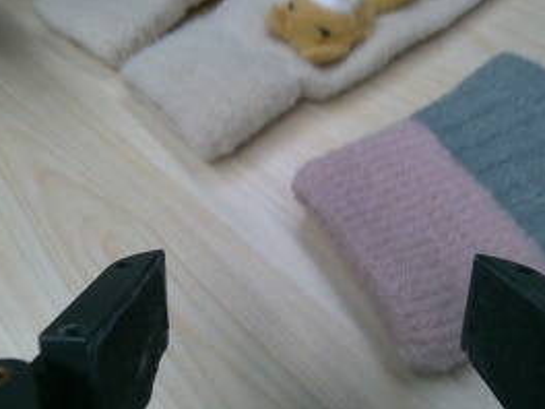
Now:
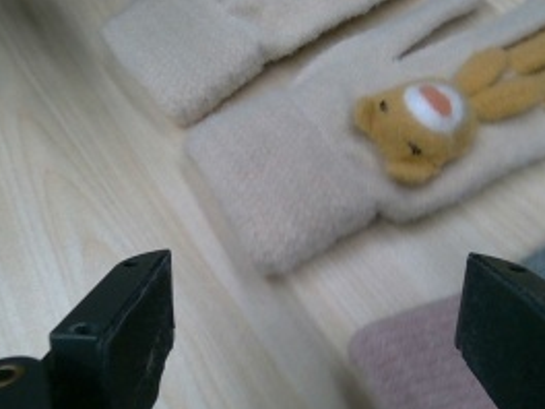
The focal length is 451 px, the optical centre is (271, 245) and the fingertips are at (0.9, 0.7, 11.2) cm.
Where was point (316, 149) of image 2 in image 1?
[240, 52]
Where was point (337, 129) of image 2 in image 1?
[256, 35]
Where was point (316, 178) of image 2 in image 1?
[243, 69]
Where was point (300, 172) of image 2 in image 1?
[228, 68]
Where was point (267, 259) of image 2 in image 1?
[209, 139]
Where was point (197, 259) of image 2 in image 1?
[146, 166]
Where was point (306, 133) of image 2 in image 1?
[229, 43]
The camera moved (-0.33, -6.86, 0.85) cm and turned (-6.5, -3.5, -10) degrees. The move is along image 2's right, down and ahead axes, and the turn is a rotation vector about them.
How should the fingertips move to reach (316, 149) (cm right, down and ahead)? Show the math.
Same point in image 1: (240, 52)
Lens distortion: small
Corrected for the turn = (240, 52) rotated by (6.5, 3.5, 10) degrees = (307, -12)
Disparity in y = -12 - 149 = -161 px
Pixels from centre = -12 - 245 = -257 px
Depth = (focal length · move down - pixels from centre · move ahead) / disparity = (451 · (-6.86) - (-257) · 0.85) / (-161) = (-3093.86 - (-218.45)) / (-161) = -2875.41 / (-161) = 17.9 cm
Right of the camera = (x - centre x) · depth / focal length = (316 - 271) · 17.9 / 451 = 1.8 cm
Down from the camera = (y - centre y) · depth / focal length = (149 - 245) · 17.9 / 451 = -3.8 cm
From the fingertips = (right, down, depth) - fingertips = (1.8, -3.8, 17.9) - (0.9, 0.7, 11.2) = (0.9, -4.5, 6.7) cm
Would the fingertips close on that exact spot? no
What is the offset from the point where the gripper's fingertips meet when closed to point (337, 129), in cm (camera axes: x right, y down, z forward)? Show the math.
Same point in image 1: (256, 35)
Lens distortion: small
Corrected for the turn = (256, 35) rotated by (6.5, 3.5, 10) degrees = (327, -28)
Disparity in y = -28 - 129 = -157 px
Pixels from centre = -28 - 245 = -273 px
Depth = (focal length · move down - pixels from centre · move ahead) / disparity = (451 · (-6.86) - (-273) · 0.85) / (-157) = (-3093.86 - (-232.05)) / (-157) = -2861.81 / (-157) = 18.2 cm
Right of the camera = (x - centre x) · depth / focal length = (337 - 271) · 18.2 / 451 = 2.7 cm
Down from the camera = (y - centre y) · depth / focal length = (129 - 245) · 18.2 / 451 = -4.7 cm
From the fingertips = (right, down, depth) - fingertips = (2.7, -4.7, 18.2) - (0.9, 0.7, 11.2) = (1.8, -5.4, 7.0) cm
Would the fingertips close on that exact spot? no
